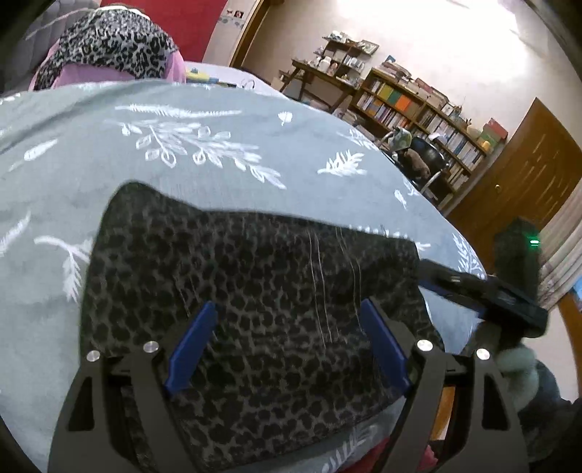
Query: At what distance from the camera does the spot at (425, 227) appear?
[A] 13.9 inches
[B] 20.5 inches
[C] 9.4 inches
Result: B
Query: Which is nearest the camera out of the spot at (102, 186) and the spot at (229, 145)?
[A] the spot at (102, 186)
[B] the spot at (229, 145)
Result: A
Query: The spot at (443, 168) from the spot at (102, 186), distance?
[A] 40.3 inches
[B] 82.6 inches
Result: B
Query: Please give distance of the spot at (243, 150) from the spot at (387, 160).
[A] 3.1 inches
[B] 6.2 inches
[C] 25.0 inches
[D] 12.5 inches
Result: C
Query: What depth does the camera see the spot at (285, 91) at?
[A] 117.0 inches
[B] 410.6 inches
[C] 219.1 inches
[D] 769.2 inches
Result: A
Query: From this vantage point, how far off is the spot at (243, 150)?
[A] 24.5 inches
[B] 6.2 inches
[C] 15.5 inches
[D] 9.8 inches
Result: C
